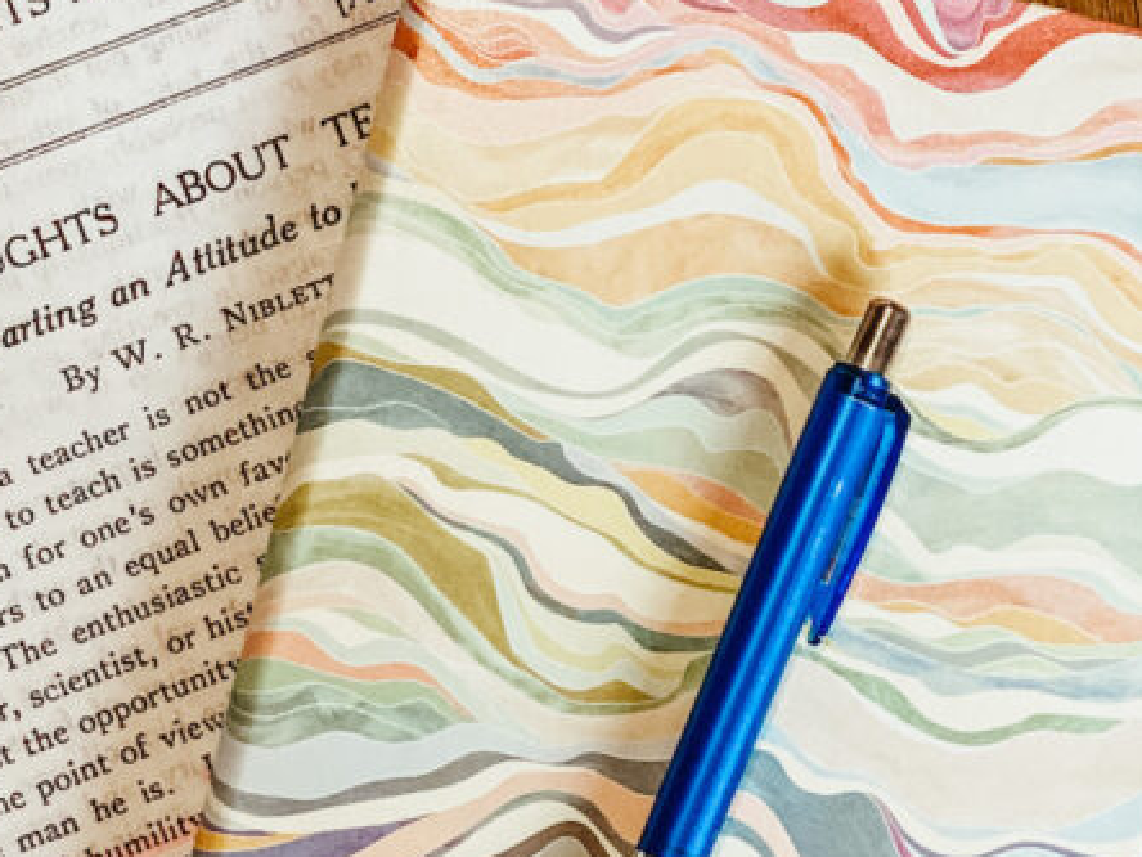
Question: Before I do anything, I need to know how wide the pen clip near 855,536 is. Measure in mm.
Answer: 4 mm

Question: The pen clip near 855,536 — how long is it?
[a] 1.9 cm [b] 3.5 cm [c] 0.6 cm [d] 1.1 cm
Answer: [b] 3.5 cm

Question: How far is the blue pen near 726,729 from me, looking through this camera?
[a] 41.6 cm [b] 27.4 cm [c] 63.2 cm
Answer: [a] 41.6 cm

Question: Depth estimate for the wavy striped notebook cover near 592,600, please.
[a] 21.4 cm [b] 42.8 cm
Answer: [b] 42.8 cm

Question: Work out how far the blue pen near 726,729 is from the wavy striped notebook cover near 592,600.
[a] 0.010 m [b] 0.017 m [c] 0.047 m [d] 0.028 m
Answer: [d] 0.028 m

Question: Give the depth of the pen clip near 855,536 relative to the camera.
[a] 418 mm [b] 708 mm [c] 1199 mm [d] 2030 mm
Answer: [a] 418 mm

